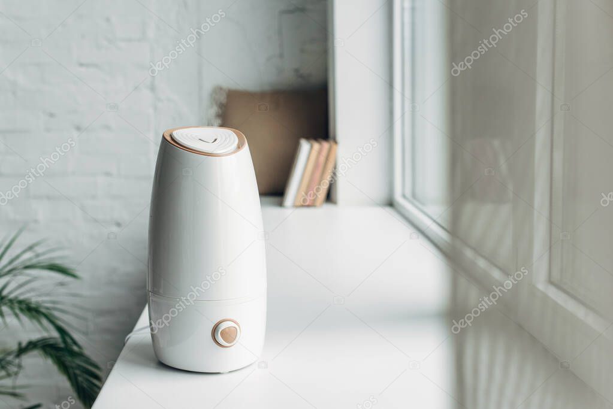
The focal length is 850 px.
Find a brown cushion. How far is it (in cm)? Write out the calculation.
Position in the image: (276, 129)
Edge pixels: (259, 191), (295, 91)
Apparent size = sqrt((295 - 259)**2 + (191 - 91)**2) = 106 px
Real size ~ 34.0 cm
Distance = focal length * real size / apparent size = 850 * 34.0 / 106 = 272.6 cm
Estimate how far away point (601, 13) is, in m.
0.615
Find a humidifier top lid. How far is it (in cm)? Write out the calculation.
Position in the image: (207, 139)
Edge pixels: (171, 135), (238, 144)
Apparent size = sqrt((238 - 171)**2 + (144 - 135)**2) = 68 px
Real size ~ 9.2 cm
Distance = focal length * real size / apparent size = 850 * 9.2 / 68 = 115.0 cm
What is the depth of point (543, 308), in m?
0.641
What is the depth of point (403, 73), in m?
2.475
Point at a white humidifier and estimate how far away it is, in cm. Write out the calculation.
Position in the image: (206, 251)
Edge pixels: (202, 127), (210, 371)
Apparent size = sqrt((210 - 202)**2 + (371 - 127)**2) = 244 px
Real size ~ 32.8 cm
Distance = focal length * real size / apparent size = 850 * 32.8 / 244 = 114.3 cm
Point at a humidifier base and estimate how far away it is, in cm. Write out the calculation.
Position in the image: (207, 332)
Edge pixels: (151, 330), (263, 334)
Apparent size = sqrt((263 - 151)**2 + (334 - 330)**2) = 112 px
Real size ~ 15.3 cm
Distance = focal length * real size / apparent size = 850 * 15.3 / 112 = 116.1 cm
